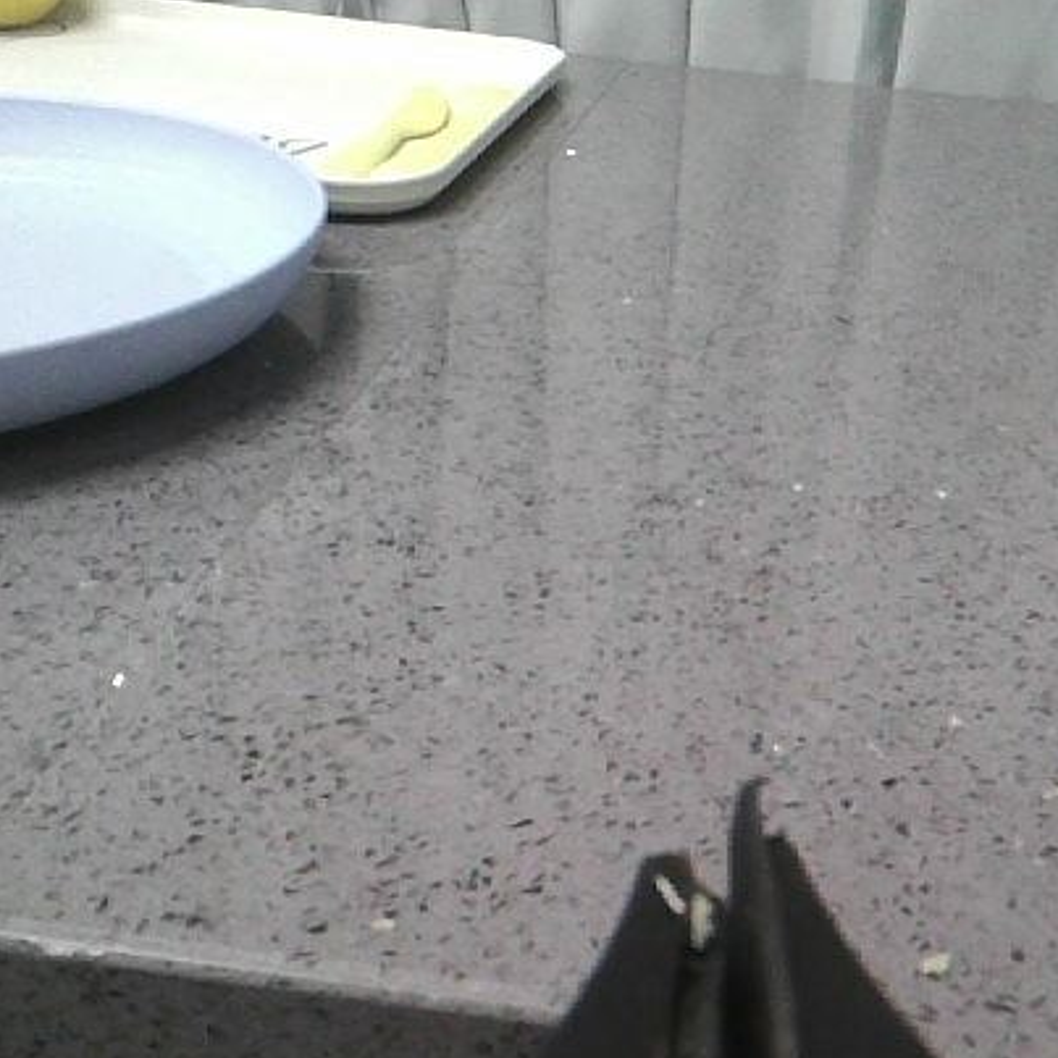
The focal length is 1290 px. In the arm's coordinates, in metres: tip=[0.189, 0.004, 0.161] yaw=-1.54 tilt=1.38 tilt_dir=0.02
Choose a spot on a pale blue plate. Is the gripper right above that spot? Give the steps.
Pale blue plate: at (27, 287)
Going straight down, the gripper lands: below the picture
Gap right in the picture ≈ -0.189 m
Gap up in the picture ≈ 0.271 m
Picture right, in the arm's axes = (cos(yaw), sin(yaw)) = (cos(-1.54), sin(-1.54)) = (0.031, -1.000)
Picture up, in the arm's axes = (-sin(yaw), cos(yaw)) = (1.000, 0.031)
Move = gap right × picture right + gap up × picture up = -0.189 × (0.031, -1.000) + 0.271 × (1.000, 0.031) = (0.265, 0.197) m
Target = tip + move = (0.189, 0.004) + (0.265, 0.197) = (0.454, 0.201) m
Length of the move = √(0.265² + 0.197²) = 0.330 m
Lined up (within 0.02 m)? 0.330 ≥ 0.02, so no
